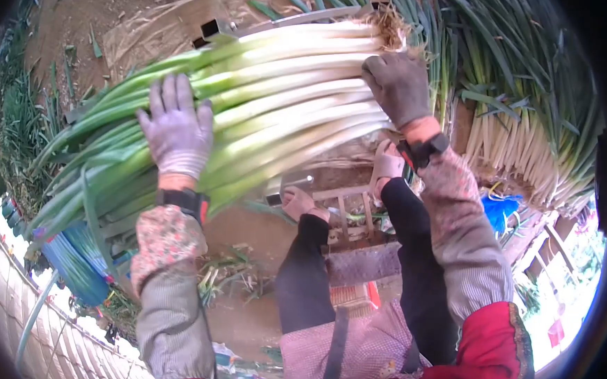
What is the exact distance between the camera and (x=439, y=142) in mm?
244

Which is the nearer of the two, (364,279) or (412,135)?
(412,135)

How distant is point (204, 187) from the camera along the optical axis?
336 mm

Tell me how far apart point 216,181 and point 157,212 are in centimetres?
12.9

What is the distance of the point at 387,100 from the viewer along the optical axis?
27.4 cm

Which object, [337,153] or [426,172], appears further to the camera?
[337,153]

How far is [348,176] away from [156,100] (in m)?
0.702

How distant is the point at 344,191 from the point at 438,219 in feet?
1.779

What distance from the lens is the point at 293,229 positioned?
0.964 m

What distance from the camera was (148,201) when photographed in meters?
0.308

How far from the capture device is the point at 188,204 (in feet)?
0.800

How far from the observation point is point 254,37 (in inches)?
10.68

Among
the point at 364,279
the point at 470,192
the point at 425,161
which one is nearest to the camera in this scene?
the point at 470,192

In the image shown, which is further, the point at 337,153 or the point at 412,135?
the point at 337,153

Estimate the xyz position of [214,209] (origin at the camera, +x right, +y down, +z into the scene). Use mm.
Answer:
(-163, 38, 368)

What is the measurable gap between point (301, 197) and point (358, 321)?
1.661ft

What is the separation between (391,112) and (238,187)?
280 mm

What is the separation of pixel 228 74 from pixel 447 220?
0.384 meters

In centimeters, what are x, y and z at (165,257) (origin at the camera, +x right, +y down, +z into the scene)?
(-15.6, 8.1, 19.9)

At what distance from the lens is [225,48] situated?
0.271 meters

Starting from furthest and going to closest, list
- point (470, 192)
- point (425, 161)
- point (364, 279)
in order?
point (364, 279), point (425, 161), point (470, 192)

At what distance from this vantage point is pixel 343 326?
42.8cm

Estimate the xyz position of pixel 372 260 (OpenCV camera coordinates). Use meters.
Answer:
(0.249, 0.251, 0.702)
